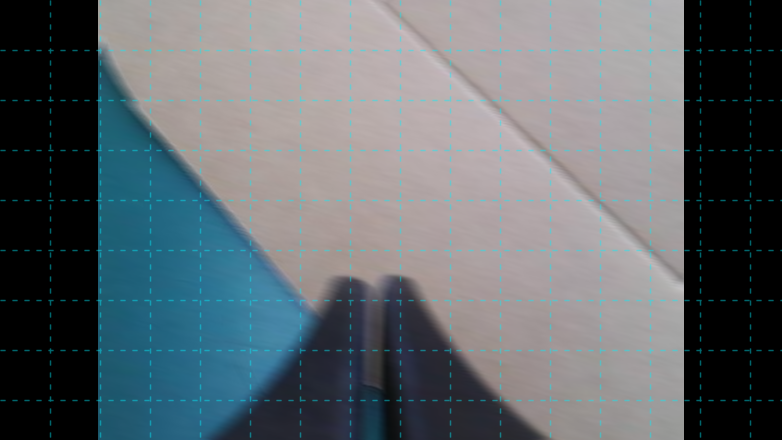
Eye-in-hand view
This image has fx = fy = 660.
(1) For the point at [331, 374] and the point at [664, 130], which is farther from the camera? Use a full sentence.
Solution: In terms of distance to the camera, between the point at [331, 374] and the point at [664, 130] the larger belongs to the point at [664, 130].
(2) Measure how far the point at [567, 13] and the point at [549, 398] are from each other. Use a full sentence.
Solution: The straight-line distance between the point at [567, 13] and the point at [549, 398] is 146 millimeters.
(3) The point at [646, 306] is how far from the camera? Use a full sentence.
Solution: Measured from the camera, the point at [646, 306] is 235 millimeters away.
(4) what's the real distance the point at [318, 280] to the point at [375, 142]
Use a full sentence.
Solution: Measured point to point, the point at [318, 280] and the point at [375, 142] are 57 millimeters apart.
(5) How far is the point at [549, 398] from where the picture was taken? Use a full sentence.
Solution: The distance from the camera to the point at [549, 398] is 229 millimeters.
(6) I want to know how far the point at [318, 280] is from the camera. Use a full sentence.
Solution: From where the picture was taken, the point at [318, 280] is about 239 millimeters away.
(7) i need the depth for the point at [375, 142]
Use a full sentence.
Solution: Along the camera's viewing axis, the point at [375, 142] is 253 millimeters out.
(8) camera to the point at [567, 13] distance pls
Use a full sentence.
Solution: Seen from the camera, the point at [567, 13] lies at a depth of 262 millimeters.
